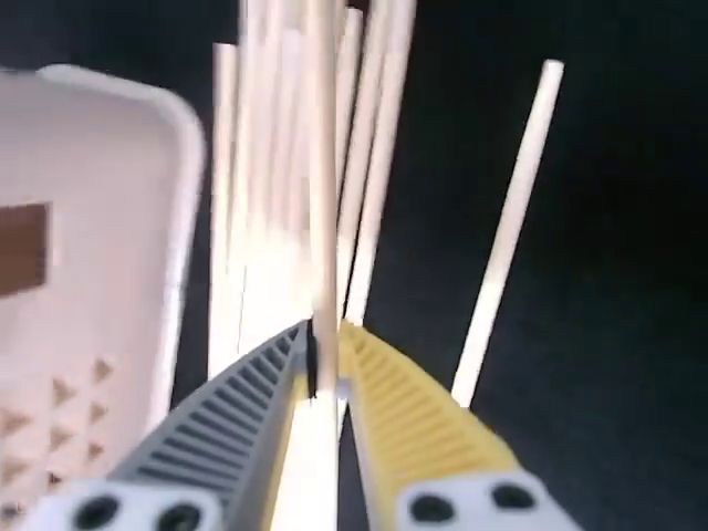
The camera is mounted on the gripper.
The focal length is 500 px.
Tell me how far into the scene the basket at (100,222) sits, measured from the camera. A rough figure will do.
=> Somewhere near 14cm.
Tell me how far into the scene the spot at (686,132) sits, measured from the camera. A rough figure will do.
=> Somewhere near 13cm.
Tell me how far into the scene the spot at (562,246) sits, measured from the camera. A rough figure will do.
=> Somewhere near 14cm.
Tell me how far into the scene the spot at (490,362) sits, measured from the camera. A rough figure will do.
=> Somewhere near 16cm.
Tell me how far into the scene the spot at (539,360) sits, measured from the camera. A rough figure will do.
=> Somewhere near 15cm.
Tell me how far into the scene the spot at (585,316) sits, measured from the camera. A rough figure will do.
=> Somewhere near 14cm.
